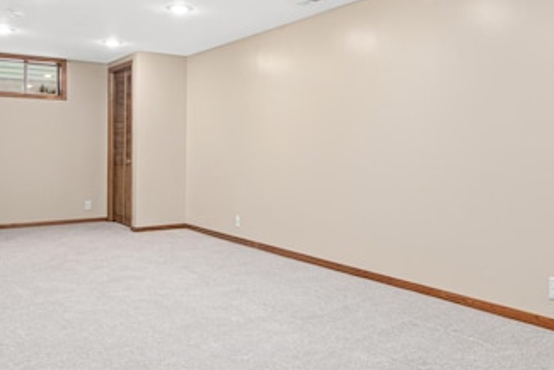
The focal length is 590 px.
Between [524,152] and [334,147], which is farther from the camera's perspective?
[334,147]

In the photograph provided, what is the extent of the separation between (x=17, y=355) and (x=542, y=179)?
10.3 feet

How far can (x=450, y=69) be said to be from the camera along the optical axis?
13.4ft

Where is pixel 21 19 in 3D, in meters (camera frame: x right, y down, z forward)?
(-2.51, -1.64, 5.91)

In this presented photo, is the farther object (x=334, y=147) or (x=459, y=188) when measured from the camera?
(x=334, y=147)

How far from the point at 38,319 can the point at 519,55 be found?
11.5ft

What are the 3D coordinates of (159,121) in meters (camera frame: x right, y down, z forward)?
(-1.54, -0.85, 7.89)

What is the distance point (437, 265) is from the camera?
427 centimetres

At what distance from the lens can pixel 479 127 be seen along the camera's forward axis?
3.87 metres

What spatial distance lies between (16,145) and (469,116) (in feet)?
21.0

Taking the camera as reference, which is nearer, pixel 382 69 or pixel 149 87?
pixel 382 69

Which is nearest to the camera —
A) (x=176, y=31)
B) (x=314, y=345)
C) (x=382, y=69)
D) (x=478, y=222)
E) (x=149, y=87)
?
(x=314, y=345)

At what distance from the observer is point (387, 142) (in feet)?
15.4

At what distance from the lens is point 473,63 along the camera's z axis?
390 centimetres

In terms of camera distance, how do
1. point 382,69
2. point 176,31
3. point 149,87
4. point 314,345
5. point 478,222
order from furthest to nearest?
point 149,87 → point 176,31 → point 382,69 → point 478,222 → point 314,345

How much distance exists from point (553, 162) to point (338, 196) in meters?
2.17

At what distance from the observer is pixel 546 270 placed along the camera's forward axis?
3.51m

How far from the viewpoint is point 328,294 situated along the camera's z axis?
4.47m

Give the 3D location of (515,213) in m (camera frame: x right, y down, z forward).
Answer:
(1.54, 0.18, 3.67)

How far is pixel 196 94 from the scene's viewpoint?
25.5 feet

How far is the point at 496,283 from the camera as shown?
3820 mm

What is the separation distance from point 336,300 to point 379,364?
50.0 inches

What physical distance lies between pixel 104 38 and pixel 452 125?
14.5 ft
